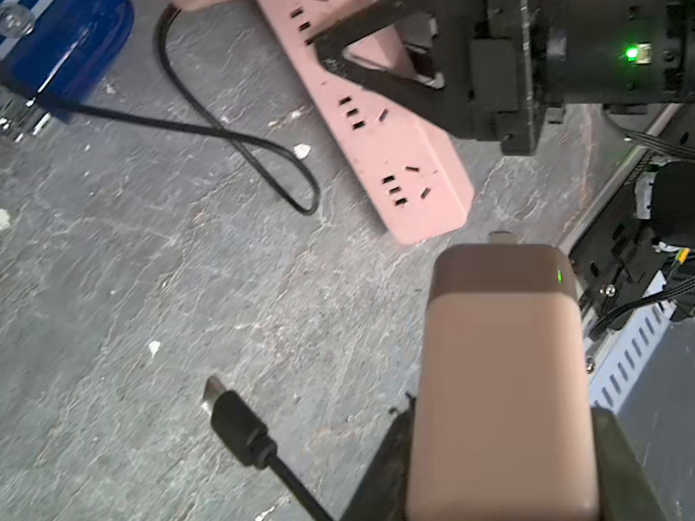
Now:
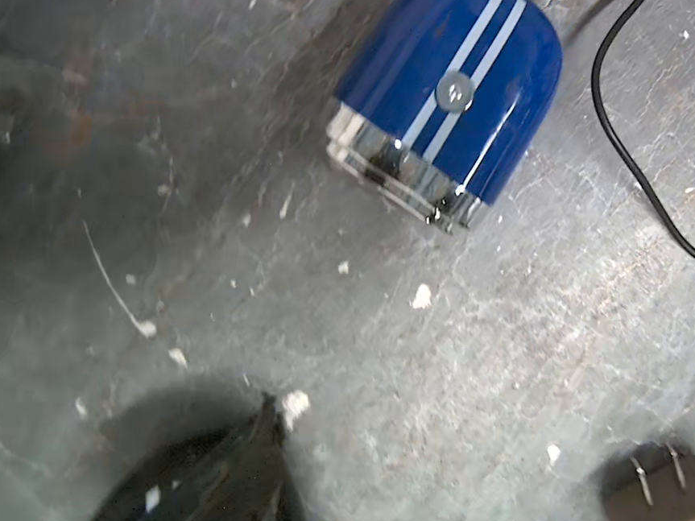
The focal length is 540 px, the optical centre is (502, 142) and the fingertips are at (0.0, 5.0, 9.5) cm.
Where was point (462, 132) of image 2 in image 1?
[24, 53]
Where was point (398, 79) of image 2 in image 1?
out of view
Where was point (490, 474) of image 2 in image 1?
[87, 375]
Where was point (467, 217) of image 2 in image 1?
[38, 126]
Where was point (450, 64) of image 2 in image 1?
out of view
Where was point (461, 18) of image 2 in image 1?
out of view
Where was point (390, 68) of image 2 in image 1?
out of view
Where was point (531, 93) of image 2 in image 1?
[100, 29]
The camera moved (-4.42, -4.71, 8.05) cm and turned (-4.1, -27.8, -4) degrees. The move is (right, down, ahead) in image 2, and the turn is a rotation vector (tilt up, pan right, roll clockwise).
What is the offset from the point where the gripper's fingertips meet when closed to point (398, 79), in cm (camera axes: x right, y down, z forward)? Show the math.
In image 1: out of view, so can't triangulate
Depth ≈ 14.5 cm
Right of the camera = (x - centre x) * depth / focal length = (398 - 502) * 14.5 / 540 = -2.8 cm
Down from the camera = (y - centre y) * depth / focal length = (79 - 142) * 14.5 / 540 = -1.7 cm
From the fingertips = (right, down, depth) - fingertips = (-2.8, -1.7, 14.5) - (0.0, 5.0, 9.5) = (-2.8, -6.7, 5.0) cm
Between the fingers? no
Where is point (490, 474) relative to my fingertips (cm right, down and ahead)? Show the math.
In image 1: (87, 375)
Lens distortion: small
Corrected for the turn = (87, 375) rotated by (4.1, 27.8, 4) degrees = (404, 274)
Parallax in y = 274 - 474 = -200 px
Pixels from centre = 274 - 142 = 132 px
Depth = (focal length * move down - pixels from centre * move ahead) / parallax = (540 * (-4.71) - 132 * 8.05) / (-200) = (-2543.4 - 1062.6) / (-200) = -3606 / (-200) = 18.0 cm
Right of the camera ≈ -0.4 cm
Down from the camera ≈ 10.4 cm
From the fingertips = (right, down, depth) - fingertips = (-0.4, 10.4, 18.0) - (0.0, 5.0, 9.5) = (-0.4, 5.4, 8.5) cm
Between the fingers? no
